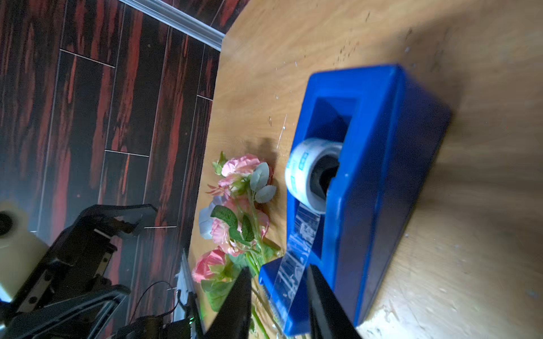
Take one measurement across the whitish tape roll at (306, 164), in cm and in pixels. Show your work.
True span ≈ 3.2 cm
Edge pixels: (302, 202), (318, 138)
Span in the image = √((318 − 302)² + (202 − 138)²) = 66 px
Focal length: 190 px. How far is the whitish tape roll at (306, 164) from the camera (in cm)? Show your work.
Distance from the camera = focal length × true span / span in the image = 190 × 3.2 / 66 = 9.2 cm
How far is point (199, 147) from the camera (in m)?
0.722
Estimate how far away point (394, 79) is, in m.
0.074
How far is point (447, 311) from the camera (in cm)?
10.1
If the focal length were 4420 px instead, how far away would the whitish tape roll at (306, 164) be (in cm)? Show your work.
Distance from the camera = focal length × true span / span in the image = 4420 × 3.2 / 66 = 214.3 cm
